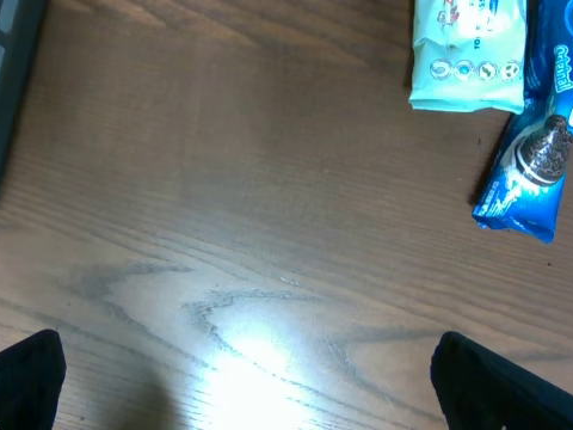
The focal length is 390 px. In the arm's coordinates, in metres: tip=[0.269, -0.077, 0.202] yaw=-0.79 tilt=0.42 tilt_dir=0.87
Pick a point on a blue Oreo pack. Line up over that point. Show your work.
Blue Oreo pack: pixel (572, 29)
Where the gripper would land: (253, 248)
Error right in the image: about 0.202 m
Error up in the image: about 0.149 m
Image right, in the arm's axes = (cos(yaw), sin(yaw)) = (cos(-0.79), sin(-0.79)) = (0.704, -0.710)
Image up, in the arm's axes = (-sin(yaw), cos(yaw)) = (0.710, 0.704)
Move = error right * image right + error up * image up = 0.202 * (0.704, -0.710) + 0.149 * (0.710, 0.704) = (0.248, -0.039) m
Goal = tip + move = (0.269, -0.077) + (0.248, -0.039) = (0.517, -0.116) m
Length of the move = sqrt(0.248^2 + (-0.039)^2) = 0.251 m
Already lined up (within 0.02 m)? 0.251 >= 0.02, so no
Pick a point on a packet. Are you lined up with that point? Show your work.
Packet: pixel (469, 43)
Where the gripper would land: (253, 248)
Error right in the image: about 0.144 m
Error up in the image: about 0.144 m
Image right, in the arm's axes = (cos(yaw), sin(yaw)) = (cos(-0.79), sin(-0.79)) = (0.704, -0.710)
Image up, in the arm's axes = (-sin(yaw), cos(yaw)) = (0.710, 0.704)
Move = error right * image right + error up * image up = 0.144 * (0.704, -0.710) + 0.144 * (0.710, 0.704) = (0.204, -0.001) m
Goal = tip + move = (0.269, -0.077) + (0.204, -0.001) = (0.473, -0.078) m
Length of the move = sqrt(0.204^2 + (-0.001)^2) = 0.204 m
Lined up (within 0.02 m)? 0.204 >= 0.02, so no
